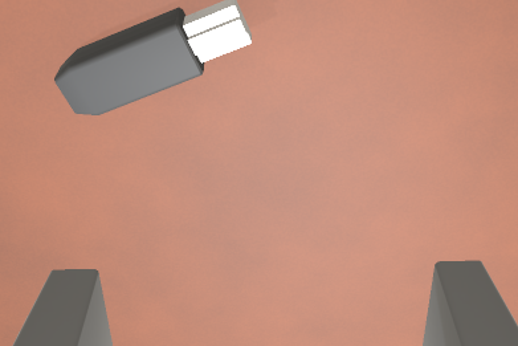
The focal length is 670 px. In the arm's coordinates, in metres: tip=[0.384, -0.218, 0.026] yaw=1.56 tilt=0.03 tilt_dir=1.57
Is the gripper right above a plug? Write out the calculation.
Plug: pixel (150, 57)
Where the gripper would land: (254, 64)
Error right in the image ≈ -0.028 m
Error up in the image ≈ 0.009 m
Image right, in the arm's axes = (cos(yaw), sin(yaw)) = (cos(1.56), sin(1.56)) = (0.011, 1.000)
Image up, in the arm's axes = (-sin(yaw), cos(yaw)) = (-1.000, 0.011)
Move = error right · image right + error up · image up = -0.028 · (0.011, 1.000) + 0.009 · (-1.000, 0.011) = (-0.009, -0.028) m
Goal = tip + move = (0.384, -0.218) + (-0.009, -0.028) = (0.375, -0.246) m
Length of the move = √((-0.009)² + (-0.028)²) = 0.029 m
Lined up (within 0.02 m)? 0.029 ≥ 0.02, so no
